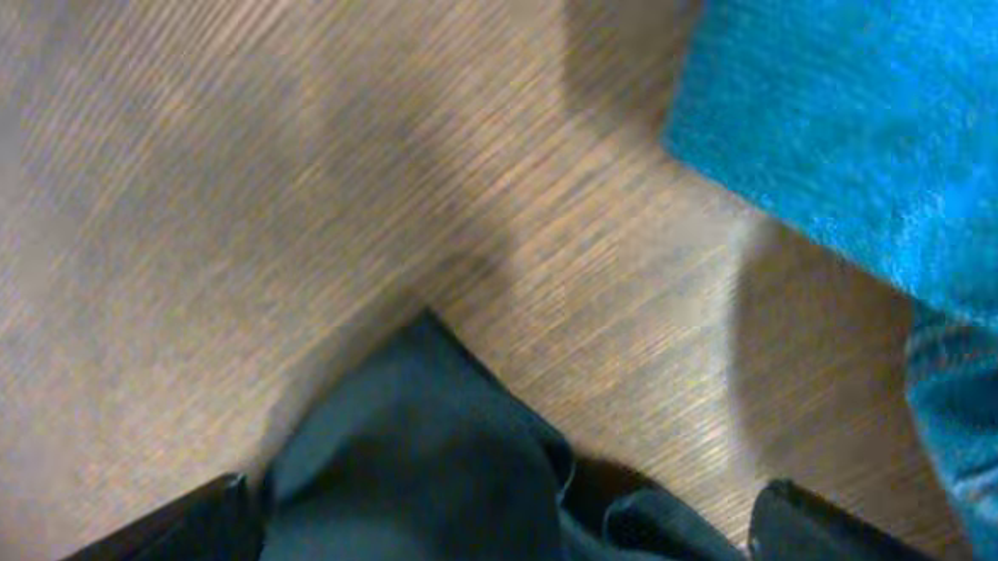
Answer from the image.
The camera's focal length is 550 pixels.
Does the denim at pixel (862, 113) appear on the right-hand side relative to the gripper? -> yes
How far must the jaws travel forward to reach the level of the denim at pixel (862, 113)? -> Roughly 3.0 centimeters.
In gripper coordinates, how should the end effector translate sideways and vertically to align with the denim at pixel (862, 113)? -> Right by 6.3 centimeters, then up by 6.2 centimeters.
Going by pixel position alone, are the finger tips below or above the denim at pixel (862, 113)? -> Below.
